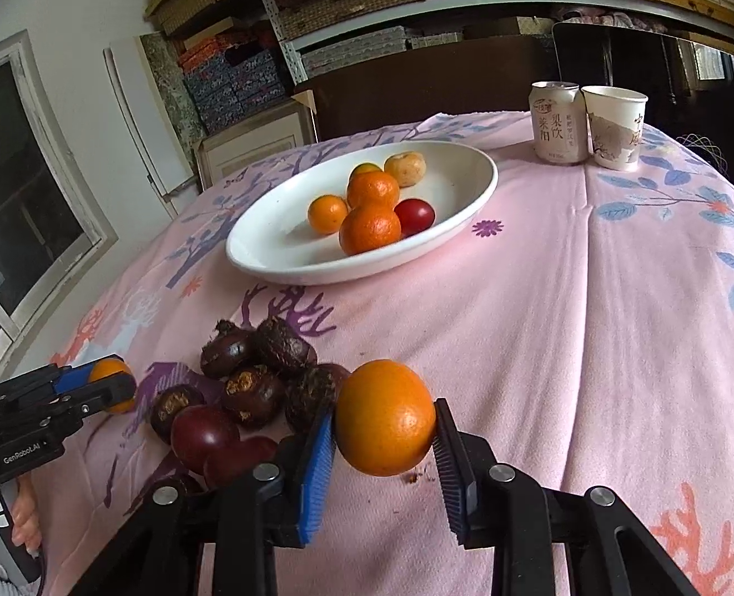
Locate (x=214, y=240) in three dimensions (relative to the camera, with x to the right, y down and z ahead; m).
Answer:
(-0.207, -0.081, 0.427)

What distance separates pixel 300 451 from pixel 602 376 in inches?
5.50

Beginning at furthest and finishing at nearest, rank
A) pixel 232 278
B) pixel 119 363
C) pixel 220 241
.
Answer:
1. pixel 220 241
2. pixel 232 278
3. pixel 119 363

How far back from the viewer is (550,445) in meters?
0.120

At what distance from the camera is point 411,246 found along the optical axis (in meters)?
0.207

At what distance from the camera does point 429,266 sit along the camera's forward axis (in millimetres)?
242

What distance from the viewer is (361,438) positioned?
98 mm

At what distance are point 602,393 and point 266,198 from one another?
36.9 cm

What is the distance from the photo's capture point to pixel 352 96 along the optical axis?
1084 mm

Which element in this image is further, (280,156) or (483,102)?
(483,102)

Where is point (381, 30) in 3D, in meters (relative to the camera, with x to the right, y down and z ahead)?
(0.033, -0.949, 0.933)

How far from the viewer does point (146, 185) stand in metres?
1.225

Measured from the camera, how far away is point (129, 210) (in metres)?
1.171

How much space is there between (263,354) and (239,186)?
0.521 meters

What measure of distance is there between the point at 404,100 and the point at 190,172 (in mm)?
1053

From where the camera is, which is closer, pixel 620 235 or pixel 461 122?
pixel 620 235

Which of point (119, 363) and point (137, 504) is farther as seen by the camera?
point (119, 363)

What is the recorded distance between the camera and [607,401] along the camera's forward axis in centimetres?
12.3

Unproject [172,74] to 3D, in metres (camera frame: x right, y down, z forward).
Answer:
(-0.948, -1.097, 1.189)

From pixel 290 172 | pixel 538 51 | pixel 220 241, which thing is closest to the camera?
pixel 220 241

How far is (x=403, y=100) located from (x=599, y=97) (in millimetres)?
945

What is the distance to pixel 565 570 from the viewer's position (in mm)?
78

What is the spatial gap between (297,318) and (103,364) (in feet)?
0.486
